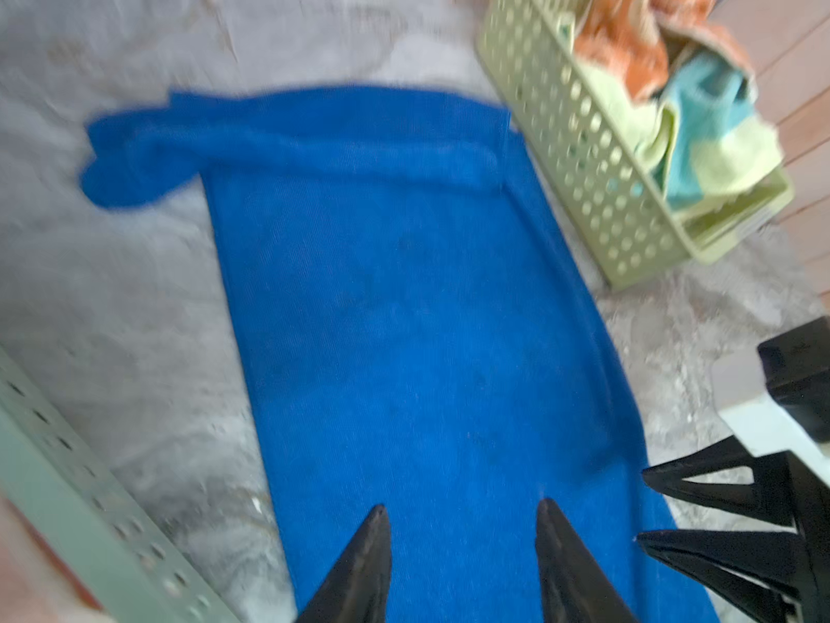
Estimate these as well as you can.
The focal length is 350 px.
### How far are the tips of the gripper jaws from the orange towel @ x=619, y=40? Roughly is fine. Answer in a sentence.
The separation between the fingertips and the orange towel @ x=619, y=40 measures 42 centimeters.

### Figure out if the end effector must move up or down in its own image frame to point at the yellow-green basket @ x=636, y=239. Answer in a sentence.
To line up on the yellow-green basket @ x=636, y=239, the camera view shows the gripper should go up.

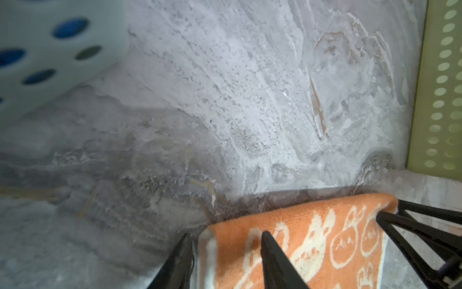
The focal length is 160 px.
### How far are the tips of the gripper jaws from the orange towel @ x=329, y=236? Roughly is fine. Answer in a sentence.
The separation between the fingertips and the orange towel @ x=329, y=236 measures 12 centimeters.

